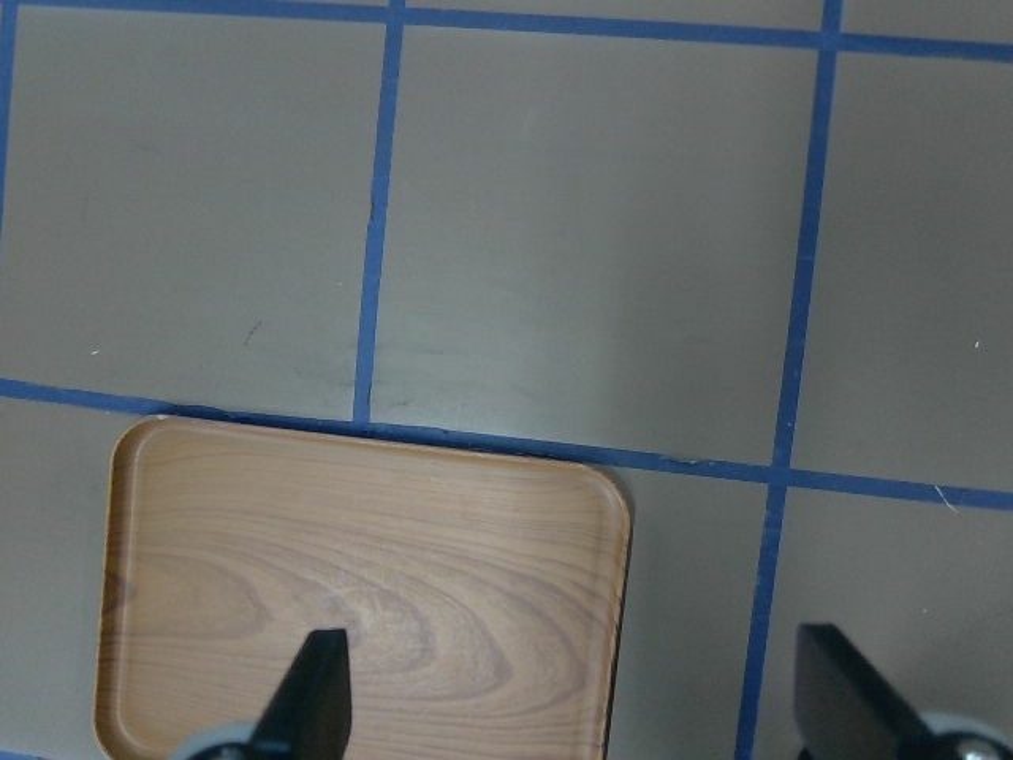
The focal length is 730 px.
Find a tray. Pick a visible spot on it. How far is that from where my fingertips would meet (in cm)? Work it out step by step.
Where the fingertips would meet: at (567, 646), depth ~ 16.0 cm
Tray: at (469, 569), depth ~ 43.6 cm
Ahead = object depth - fingertip depth = 43.6 - 16.0 = 27.6 cm
Right of the fingertips ~ -3.7 cm
Down from the fingertips ~ 5.3 cm
Distance = sqrt(ahead**2 + right**2 + down**2) = sqrt(27.6**2 + (-3.7)**2 + 5.3**2) = 28.3 cm
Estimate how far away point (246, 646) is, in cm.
45.1
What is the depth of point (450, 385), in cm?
43.4
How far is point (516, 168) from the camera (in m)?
0.425
